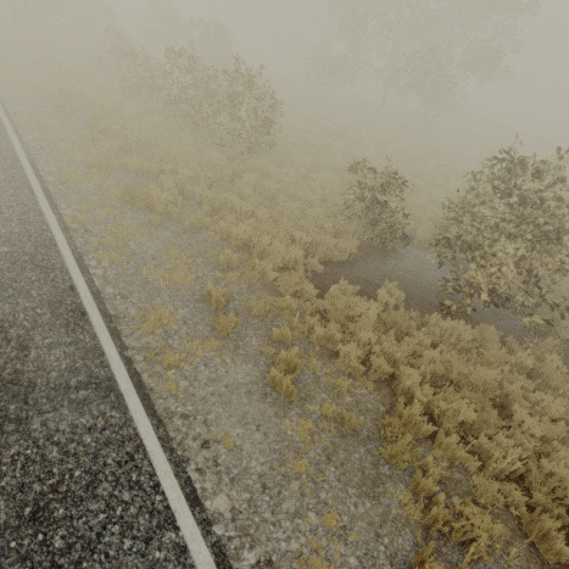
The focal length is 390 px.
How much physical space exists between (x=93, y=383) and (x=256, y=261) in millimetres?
4108

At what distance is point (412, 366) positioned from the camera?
745cm

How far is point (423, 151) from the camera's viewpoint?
23147 mm

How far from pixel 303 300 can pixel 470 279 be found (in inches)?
139

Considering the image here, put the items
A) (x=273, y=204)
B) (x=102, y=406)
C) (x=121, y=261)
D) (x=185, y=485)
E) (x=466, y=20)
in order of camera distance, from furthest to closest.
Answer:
(x=466, y=20)
(x=273, y=204)
(x=121, y=261)
(x=102, y=406)
(x=185, y=485)

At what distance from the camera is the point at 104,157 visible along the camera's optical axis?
11342 millimetres

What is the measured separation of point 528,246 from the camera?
896 centimetres

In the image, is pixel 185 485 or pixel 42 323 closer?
pixel 185 485

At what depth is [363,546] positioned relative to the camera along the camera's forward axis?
176 inches

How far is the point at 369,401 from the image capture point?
6.32 meters

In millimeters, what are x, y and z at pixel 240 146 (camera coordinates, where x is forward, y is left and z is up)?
(14007, 1607, 4975)

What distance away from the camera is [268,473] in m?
4.87

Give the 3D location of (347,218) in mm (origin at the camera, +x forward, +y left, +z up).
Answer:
(12103, -1934, 2035)

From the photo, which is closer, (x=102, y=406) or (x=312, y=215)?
(x=102, y=406)

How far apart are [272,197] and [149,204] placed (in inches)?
169

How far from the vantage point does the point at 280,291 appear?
8.24 metres

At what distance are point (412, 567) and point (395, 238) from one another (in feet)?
25.8

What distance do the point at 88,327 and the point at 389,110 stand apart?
32.7 metres

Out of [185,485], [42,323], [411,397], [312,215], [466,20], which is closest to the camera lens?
[185,485]

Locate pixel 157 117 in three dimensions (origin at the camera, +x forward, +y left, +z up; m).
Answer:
(14.97, 4.95, 6.50)

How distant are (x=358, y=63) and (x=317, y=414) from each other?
2641cm

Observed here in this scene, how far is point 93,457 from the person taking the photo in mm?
4267

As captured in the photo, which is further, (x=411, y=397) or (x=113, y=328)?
(x=411, y=397)
